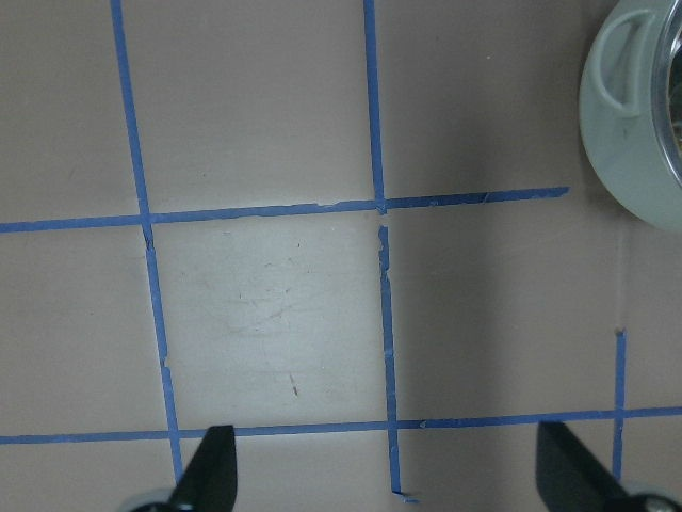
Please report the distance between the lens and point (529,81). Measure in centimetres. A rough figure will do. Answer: About 46 centimeters
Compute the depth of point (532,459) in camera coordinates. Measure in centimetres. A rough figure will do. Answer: About 53 centimeters
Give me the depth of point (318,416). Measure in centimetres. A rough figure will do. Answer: About 53 centimeters
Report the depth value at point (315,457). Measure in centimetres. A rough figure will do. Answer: About 54 centimeters
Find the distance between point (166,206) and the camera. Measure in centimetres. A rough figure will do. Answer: About 49 centimeters
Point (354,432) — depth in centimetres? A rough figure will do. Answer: About 53 centimeters
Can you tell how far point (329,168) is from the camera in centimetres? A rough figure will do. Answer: About 48 centimeters
